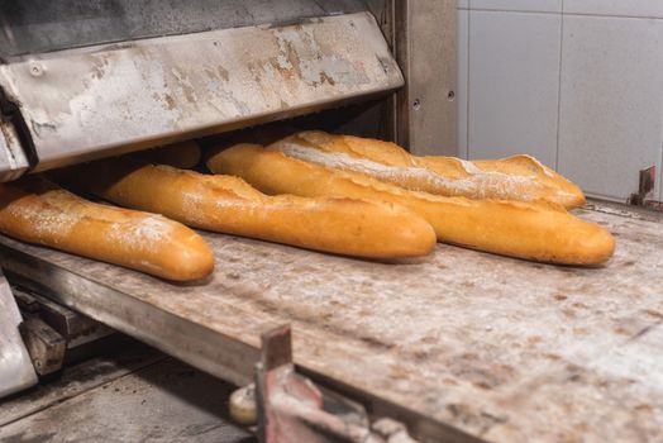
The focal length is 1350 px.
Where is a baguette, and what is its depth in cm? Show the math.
Position in the image: (442, 213)
Opposite edges: (214, 156), (609, 251)
Span in pixels = sqrt((609 - 214)^2 + (251 - 156)^2) = 406 px
True span: about 42.0 cm
Depth = focal length * true span / span in pixels = 1350 * 42.0 / 406 = 139.7 cm
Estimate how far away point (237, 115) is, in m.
1.526
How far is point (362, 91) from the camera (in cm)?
165.1
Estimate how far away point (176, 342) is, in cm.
125.3
